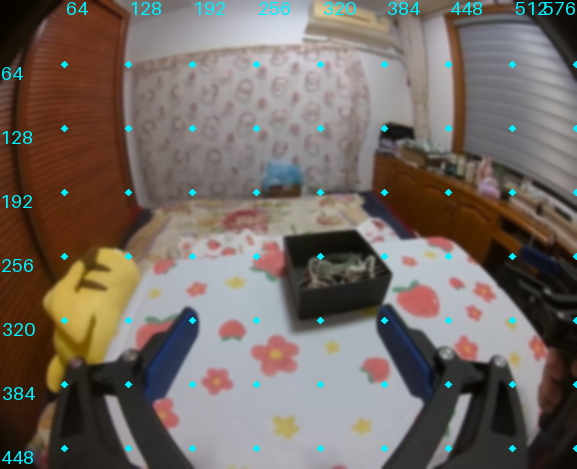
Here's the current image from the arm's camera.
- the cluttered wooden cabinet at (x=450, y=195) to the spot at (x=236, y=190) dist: 186 cm
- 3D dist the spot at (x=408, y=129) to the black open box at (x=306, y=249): 213 cm
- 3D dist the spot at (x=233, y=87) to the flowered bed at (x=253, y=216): 134 cm
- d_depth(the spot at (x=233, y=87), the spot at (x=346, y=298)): 132 cm
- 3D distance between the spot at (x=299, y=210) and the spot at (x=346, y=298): 108 cm
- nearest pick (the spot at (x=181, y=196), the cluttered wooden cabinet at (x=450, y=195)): the cluttered wooden cabinet at (x=450, y=195)
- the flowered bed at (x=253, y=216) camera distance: 124 cm
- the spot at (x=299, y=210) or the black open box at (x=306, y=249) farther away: the spot at (x=299, y=210)
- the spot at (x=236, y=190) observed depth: 209 cm
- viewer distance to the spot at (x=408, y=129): 174 cm
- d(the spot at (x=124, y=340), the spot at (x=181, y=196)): 206 cm
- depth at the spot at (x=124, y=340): 23 cm
